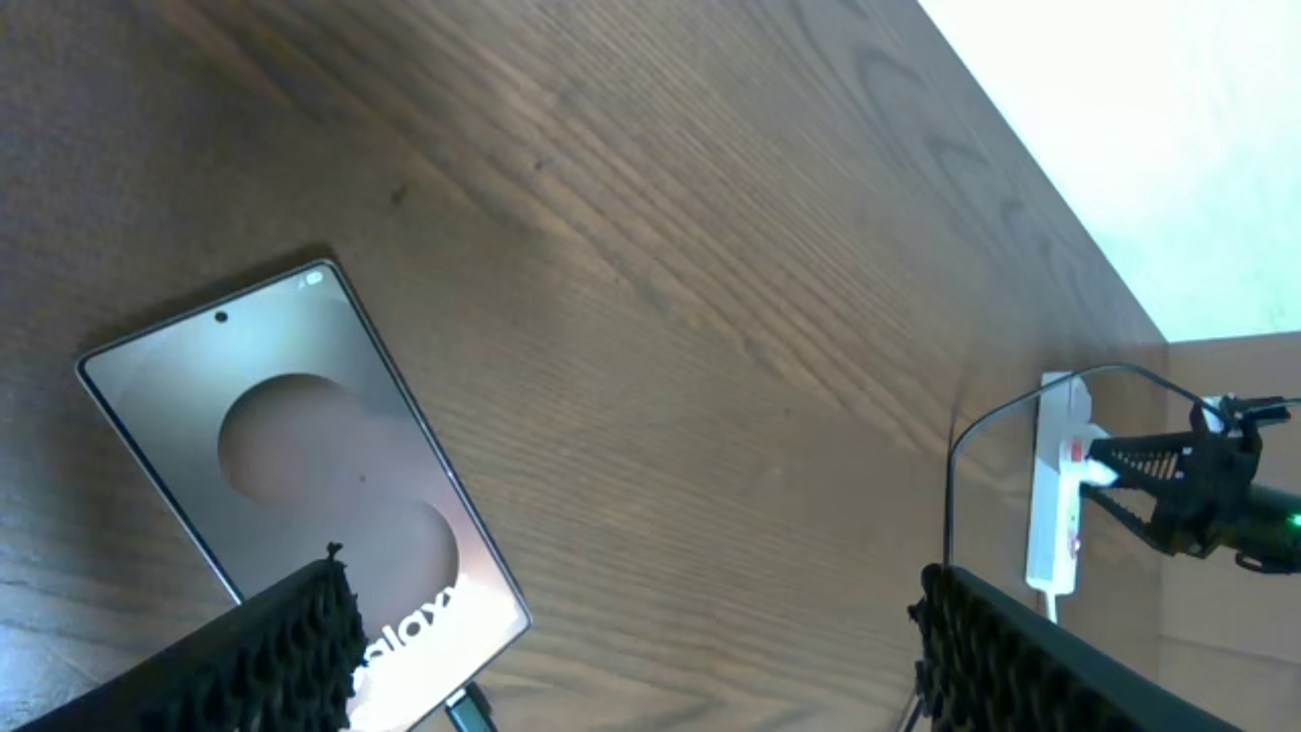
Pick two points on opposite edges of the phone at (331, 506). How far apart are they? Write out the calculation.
Real size ≈ 15.9 cm
Edges: (199, 309), (453, 689)
Size in the image = sqrt((453 - 199)^2 + (689 - 309)^2) = 457 px
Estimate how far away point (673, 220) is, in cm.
34.2
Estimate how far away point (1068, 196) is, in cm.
71.5
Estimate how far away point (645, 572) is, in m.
0.319
